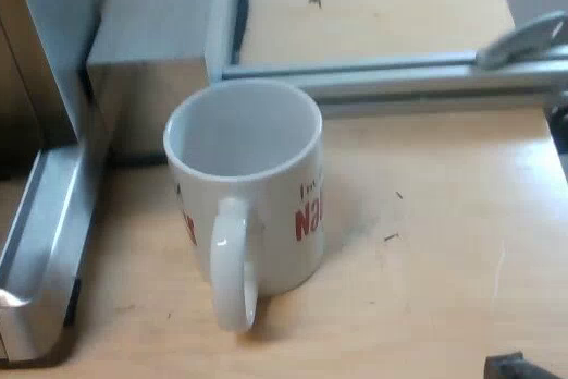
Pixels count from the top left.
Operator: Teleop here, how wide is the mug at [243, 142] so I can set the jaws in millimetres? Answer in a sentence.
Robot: The true width of the mug at [243, 142] is 73 mm.
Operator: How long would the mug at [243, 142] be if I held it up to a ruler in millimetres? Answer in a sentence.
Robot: The longest visible dimension of the mug at [243, 142] is 117 mm.
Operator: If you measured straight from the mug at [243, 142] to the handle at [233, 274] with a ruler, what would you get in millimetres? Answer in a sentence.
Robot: The 3D distance between the mug at [243, 142] and the handle at [233, 274] comes to 106 mm.
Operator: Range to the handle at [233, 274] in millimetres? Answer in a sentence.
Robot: In this image, the depth of the handle at [233, 274] is roughly 303 mm.
